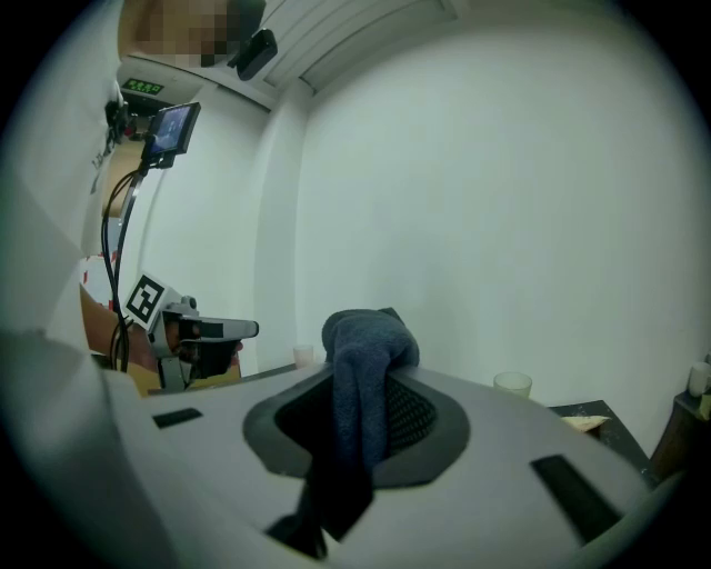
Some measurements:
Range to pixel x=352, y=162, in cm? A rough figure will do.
Seen from the camera, pixel x=352, y=162 lies at a depth of 62 cm.
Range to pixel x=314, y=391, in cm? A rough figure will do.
Seen from the camera, pixel x=314, y=391 lies at a depth of 7 cm.
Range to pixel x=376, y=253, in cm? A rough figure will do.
Seen from the camera, pixel x=376, y=253 lies at a depth of 53 cm.
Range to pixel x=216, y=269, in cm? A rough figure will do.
Seen from the camera, pixel x=216, y=269 lies at a depth of 77 cm.
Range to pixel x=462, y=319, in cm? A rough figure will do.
Seen from the camera, pixel x=462, y=319 lies at a depth of 36 cm.
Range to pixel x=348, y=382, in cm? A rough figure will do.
Seen from the camera, pixel x=348, y=382 lies at a depth of 9 cm.
